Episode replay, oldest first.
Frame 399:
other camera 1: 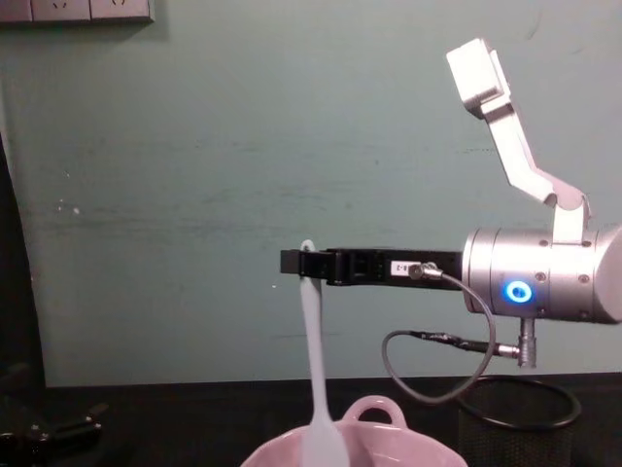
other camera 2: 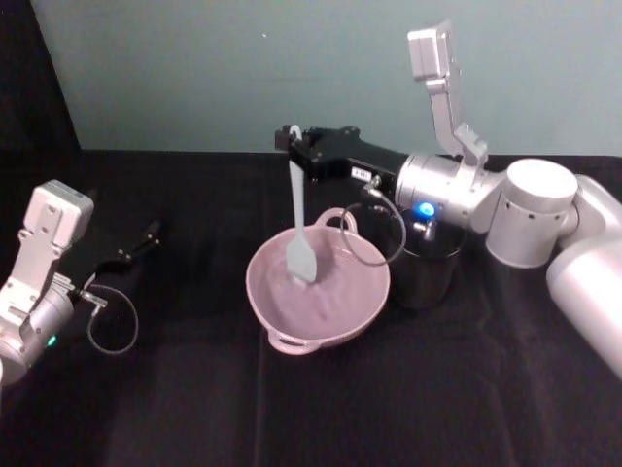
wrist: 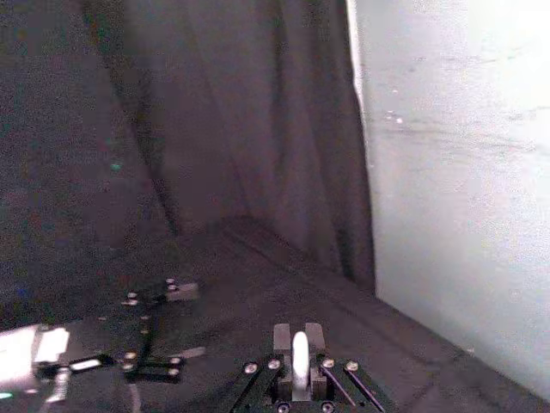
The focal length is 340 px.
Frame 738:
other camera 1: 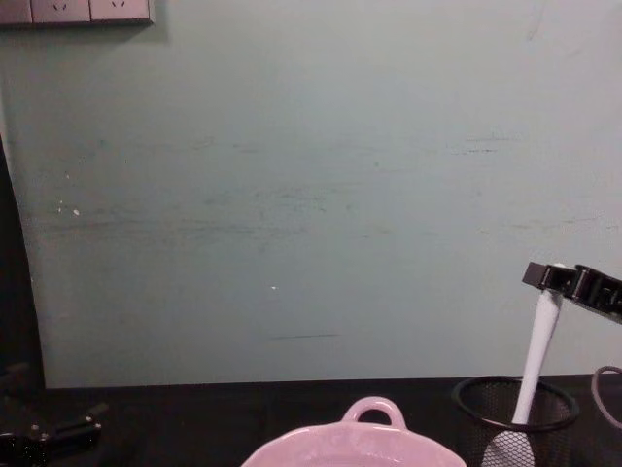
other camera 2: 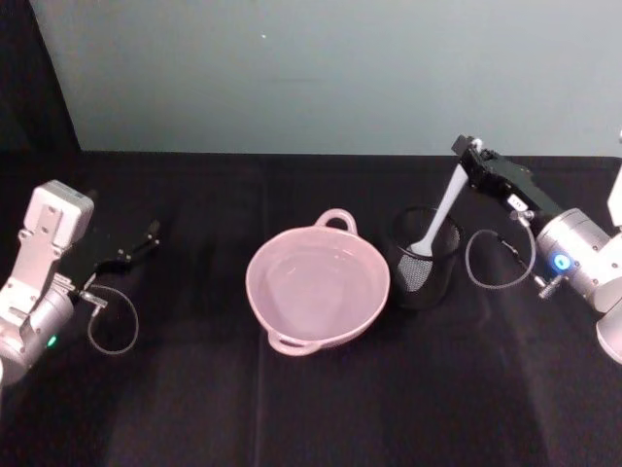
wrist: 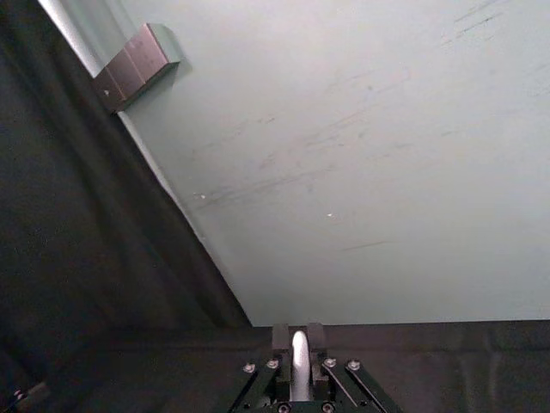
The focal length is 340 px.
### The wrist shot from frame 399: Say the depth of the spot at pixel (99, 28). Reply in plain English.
Relative to the camera, the spot at pixel (99, 28) sits at a depth of 24.1 in.

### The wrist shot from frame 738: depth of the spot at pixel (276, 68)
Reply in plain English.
The depth of the spot at pixel (276, 68) is 25.7 in.

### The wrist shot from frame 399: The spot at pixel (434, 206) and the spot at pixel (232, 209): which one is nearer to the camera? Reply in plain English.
Of the spot at pixel (434, 206) and the spot at pixel (232, 209), the shallower in depth is the spot at pixel (434, 206).

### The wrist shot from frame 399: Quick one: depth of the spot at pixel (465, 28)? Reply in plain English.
Along the camera's viewing axis, the spot at pixel (465, 28) is 21.3 in out.

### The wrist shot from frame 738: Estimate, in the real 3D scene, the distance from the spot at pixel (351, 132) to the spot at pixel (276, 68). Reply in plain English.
The actual distance between the spot at pixel (351, 132) and the spot at pixel (276, 68) is close to 7.6 in.

